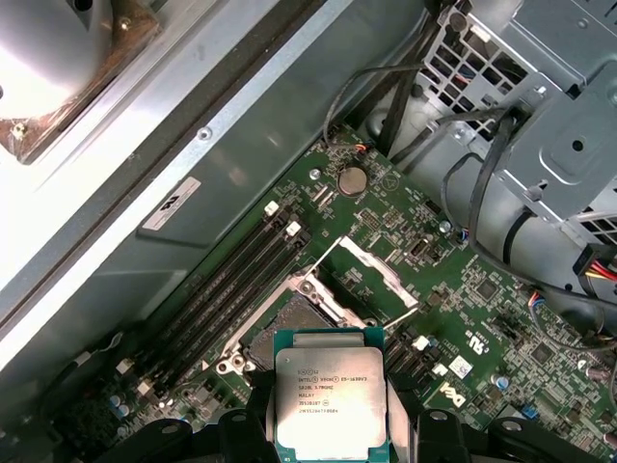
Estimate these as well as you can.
Prompt: How far off is the spot at pixel (257, 246) from whoever took this picture? Give it in mm.
Response: ~274 mm

Prompt: Give the depth of the spot at pixel (580, 340) relative to the camera. Give it in mm.
Response: ~265 mm

Prompt: How far is the spot at pixel (564, 95) from me, looking through this camera? Give it in mm.
Response: ~196 mm

Prompt: Which sits further from the lens, the spot at pixel (308, 321) or the spot at pixel (541, 92)?
Response: the spot at pixel (308, 321)

Prompt: How much distance lies between the spot at pixel (257, 246) and the spot at pixel (564, 95), point to point? Give it in mm.
Response: ~203 mm

Prompt: please estimate depth for the spot at pixel (72, 160)
Give it in mm.
Response: ~301 mm

